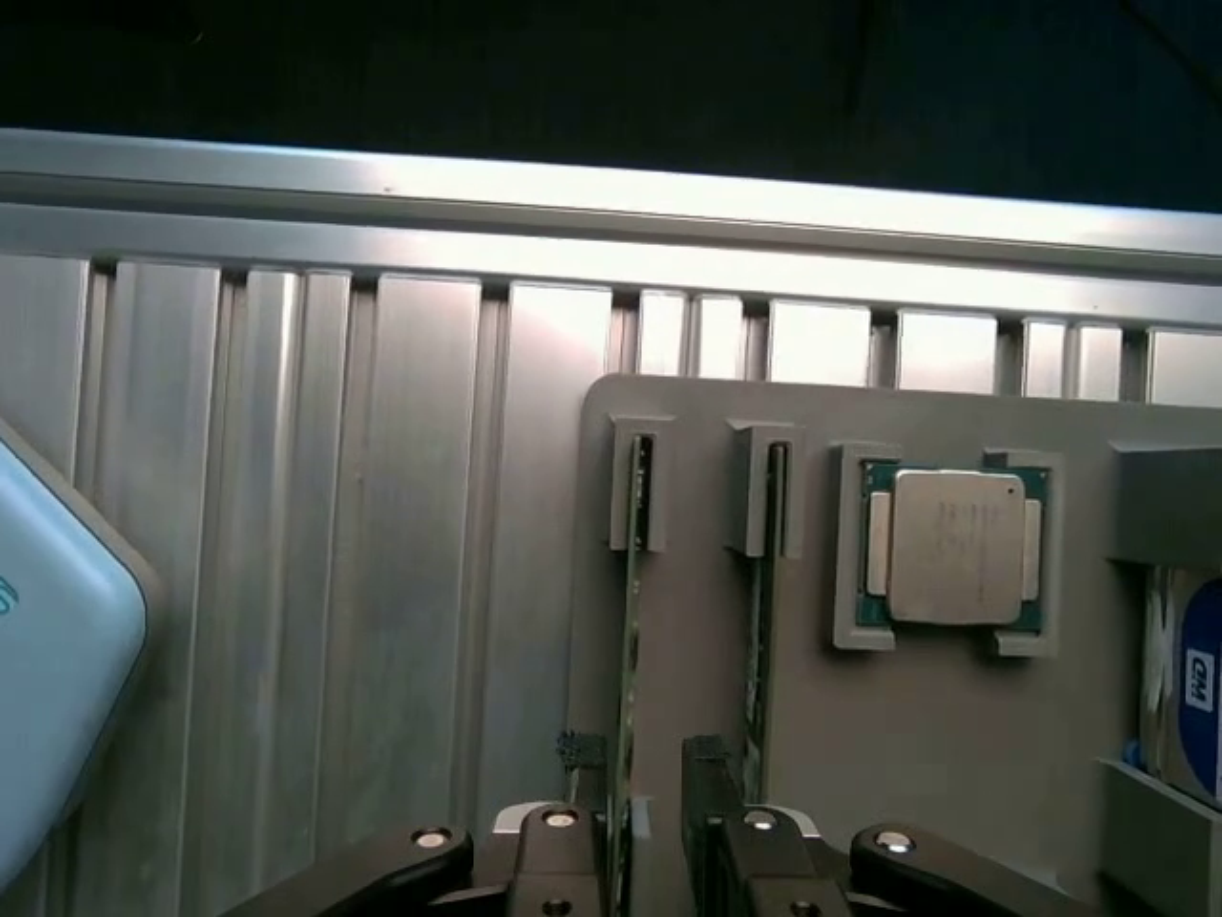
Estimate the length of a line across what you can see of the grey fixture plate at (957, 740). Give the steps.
Physical size ≈ 17.1 cm
Edges: (571, 639), (1139, 671)
Size in pixels = √((1139 − 571)² + (671 − 639)²) = 569 px
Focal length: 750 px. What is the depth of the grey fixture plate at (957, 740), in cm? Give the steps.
Depth = focal length × physical size / size in pixels = 750 × 17.1 / 569 = 22.5 cm
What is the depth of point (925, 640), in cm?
22.1
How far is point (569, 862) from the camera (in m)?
0.10
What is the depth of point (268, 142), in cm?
106.4
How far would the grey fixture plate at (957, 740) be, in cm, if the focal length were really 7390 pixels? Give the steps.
Depth = focal length × physical size / size in pixels = 7390 × 17.1 / 569 = 222.1 cm
